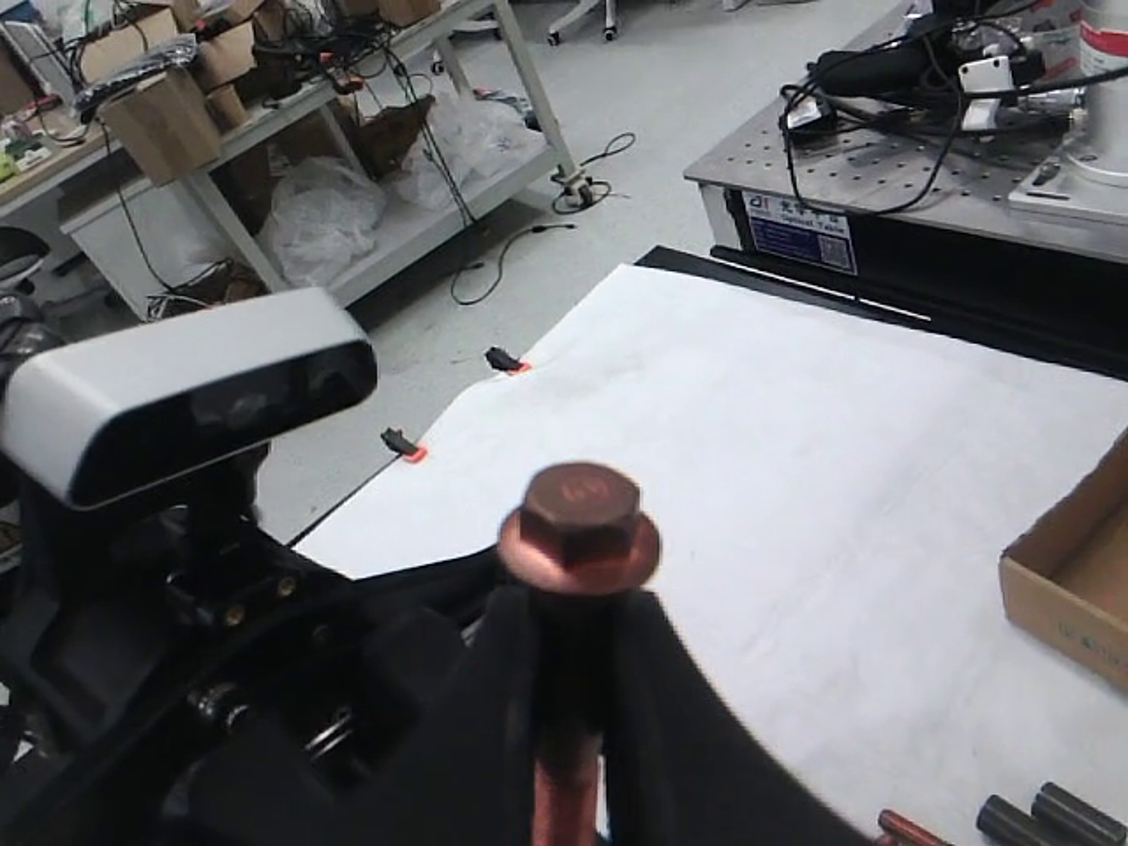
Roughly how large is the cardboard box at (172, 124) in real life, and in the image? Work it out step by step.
Physical size ~ 18.7 cm
Opposite edges: (128, 150), (205, 105)
Size in pixels = sqrt((205 - 128)**2 + (150 - 105)**2) = 89 px
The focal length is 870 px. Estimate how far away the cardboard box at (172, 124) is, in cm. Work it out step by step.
Distance from the camera = focal length * physical size / size in pixels = 870 * 18.7 / 89 = 182.8 cm
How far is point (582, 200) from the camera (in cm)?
239.6
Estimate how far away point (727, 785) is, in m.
0.07
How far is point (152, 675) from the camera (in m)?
0.16
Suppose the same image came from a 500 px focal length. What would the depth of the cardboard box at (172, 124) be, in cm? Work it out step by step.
Distance from the camera = focal length * physical size / size in pixels = 500 * 18.7 / 89 = 105.1 cm
